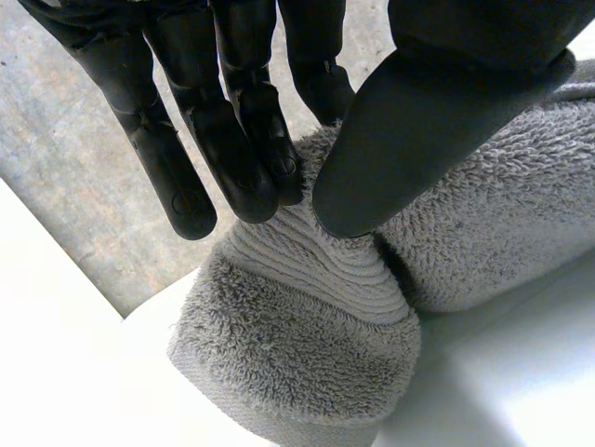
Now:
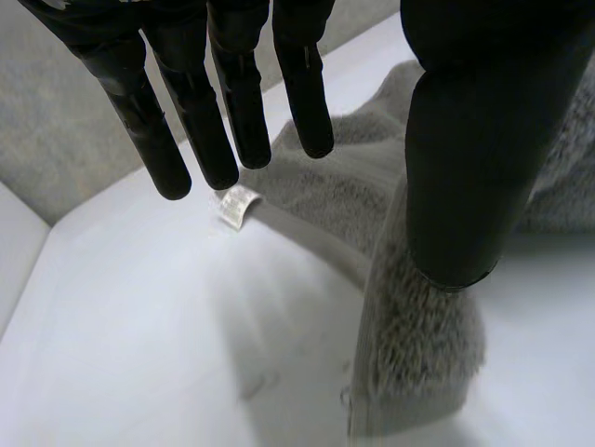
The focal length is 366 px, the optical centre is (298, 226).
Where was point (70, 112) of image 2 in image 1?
[148, 217]
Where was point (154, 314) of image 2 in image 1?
[184, 424]
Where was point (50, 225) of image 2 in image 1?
[124, 317]
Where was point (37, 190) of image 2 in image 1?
[116, 285]
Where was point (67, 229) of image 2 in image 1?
[134, 323]
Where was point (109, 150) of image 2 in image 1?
[178, 249]
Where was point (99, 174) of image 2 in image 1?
[168, 271]
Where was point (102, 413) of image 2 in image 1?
out of view
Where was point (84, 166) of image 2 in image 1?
[156, 263]
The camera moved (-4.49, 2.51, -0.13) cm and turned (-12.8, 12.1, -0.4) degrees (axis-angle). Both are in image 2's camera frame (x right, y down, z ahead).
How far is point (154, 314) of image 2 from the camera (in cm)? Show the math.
In image 1: (184, 424)
Lens distortion: small
With the camera's turn undone = (184, 424) rotated by (12.8, -12.1, 0.4) degrees = (106, 339)
Parallax in x = 106 − 154 = -48 px
Pixels from centre = 106 − 298 = -192 px
Depth = (focal length × move right − pixels from centre × move ahead) ÷ parallax = (366 × (-4.49) − (-192) × (-0.13)) ÷ (-48) = (-1643.34 − 24.96) ÷ (-48) = -1668.3 ÷ (-48) = 34.8 cm
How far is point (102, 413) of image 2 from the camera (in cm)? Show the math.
In image 1: out of view, so can't triangulate
Depth ≈ 27.9 cm
